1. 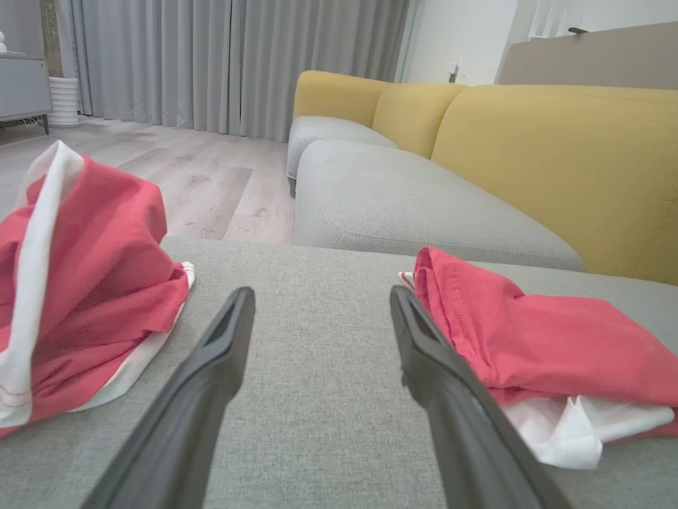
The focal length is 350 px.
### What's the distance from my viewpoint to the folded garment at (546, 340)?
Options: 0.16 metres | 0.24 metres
0.24 metres

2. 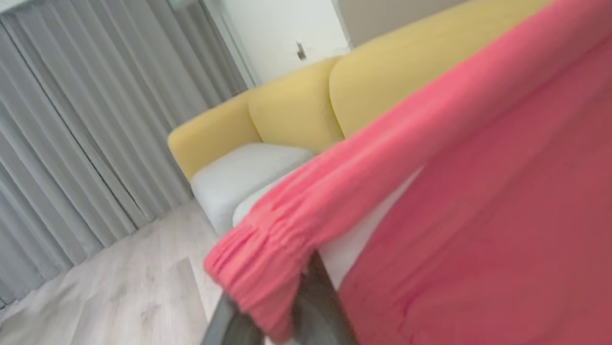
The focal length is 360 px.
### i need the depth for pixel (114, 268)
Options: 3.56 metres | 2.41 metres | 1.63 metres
2.41 metres

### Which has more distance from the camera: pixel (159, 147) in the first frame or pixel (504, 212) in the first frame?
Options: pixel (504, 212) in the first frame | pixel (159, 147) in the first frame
pixel (159, 147) in the first frame

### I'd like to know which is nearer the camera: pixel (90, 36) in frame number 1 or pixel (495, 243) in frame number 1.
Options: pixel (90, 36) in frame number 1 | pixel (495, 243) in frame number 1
pixel (495, 243) in frame number 1

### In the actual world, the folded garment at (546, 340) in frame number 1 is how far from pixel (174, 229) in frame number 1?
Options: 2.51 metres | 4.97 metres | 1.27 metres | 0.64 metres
1.27 metres

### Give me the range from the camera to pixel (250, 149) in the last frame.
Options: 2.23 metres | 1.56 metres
2.23 metres

